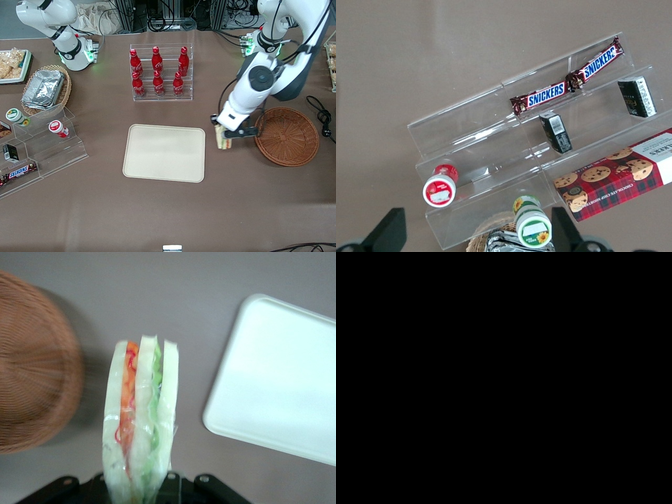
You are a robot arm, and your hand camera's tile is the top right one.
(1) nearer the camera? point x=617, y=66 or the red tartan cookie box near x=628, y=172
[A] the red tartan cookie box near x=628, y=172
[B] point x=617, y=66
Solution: [A] the red tartan cookie box near x=628, y=172
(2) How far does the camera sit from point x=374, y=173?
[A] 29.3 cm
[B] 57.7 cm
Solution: [B] 57.7 cm
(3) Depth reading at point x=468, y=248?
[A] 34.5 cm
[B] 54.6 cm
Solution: [B] 54.6 cm
